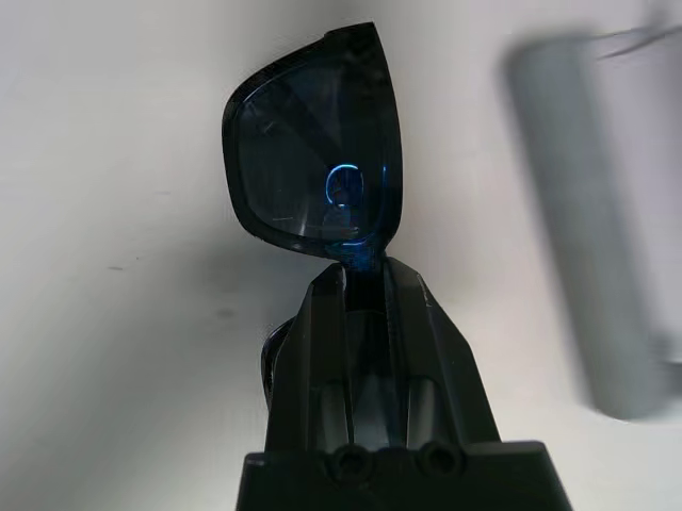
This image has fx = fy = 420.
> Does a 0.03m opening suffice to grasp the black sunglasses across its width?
no
